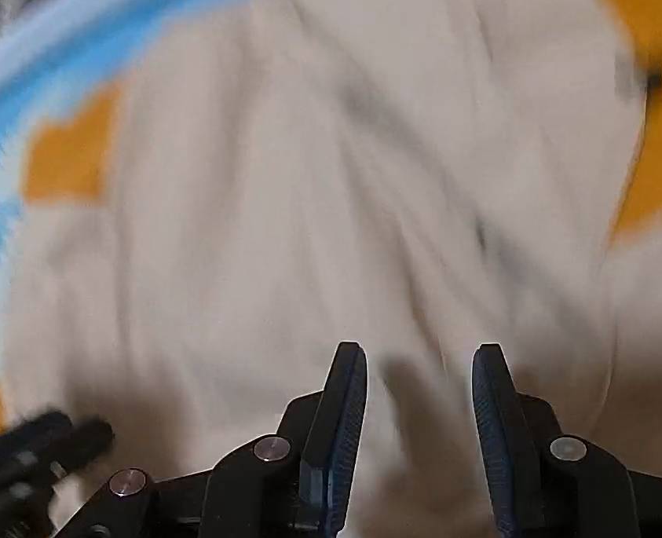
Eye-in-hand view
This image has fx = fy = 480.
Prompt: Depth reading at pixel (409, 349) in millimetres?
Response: Approx. 181 millimetres

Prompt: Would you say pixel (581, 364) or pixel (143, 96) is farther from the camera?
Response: Pixel (143, 96)

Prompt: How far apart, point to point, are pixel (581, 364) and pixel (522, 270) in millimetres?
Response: Approx. 43 millimetres

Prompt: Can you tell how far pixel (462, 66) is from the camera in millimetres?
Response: Approx. 211 millimetres

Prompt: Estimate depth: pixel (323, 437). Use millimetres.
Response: Approx. 88 millimetres

